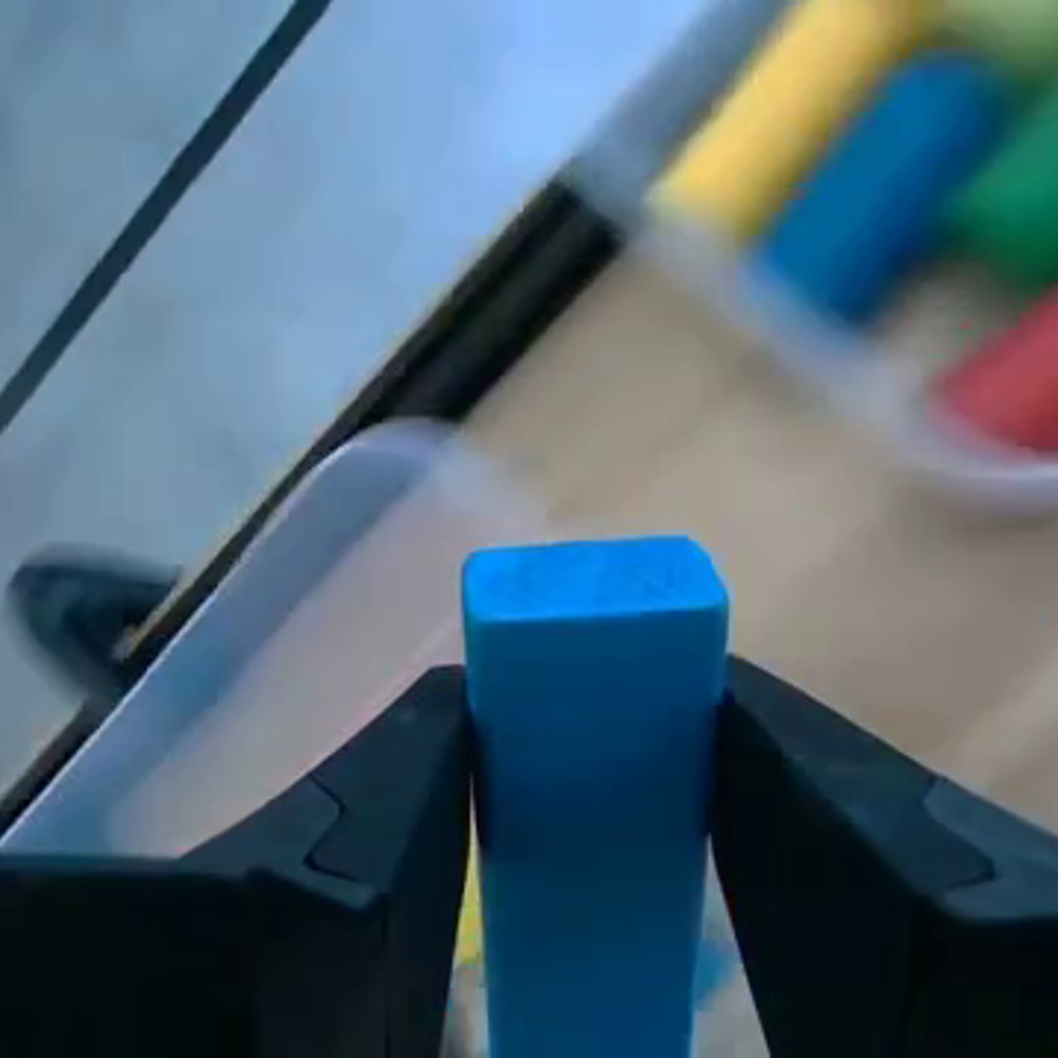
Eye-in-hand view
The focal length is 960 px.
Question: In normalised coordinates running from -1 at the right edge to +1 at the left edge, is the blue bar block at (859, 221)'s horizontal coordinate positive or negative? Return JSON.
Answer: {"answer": "negative"}

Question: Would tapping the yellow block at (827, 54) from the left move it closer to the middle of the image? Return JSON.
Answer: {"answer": "no"}

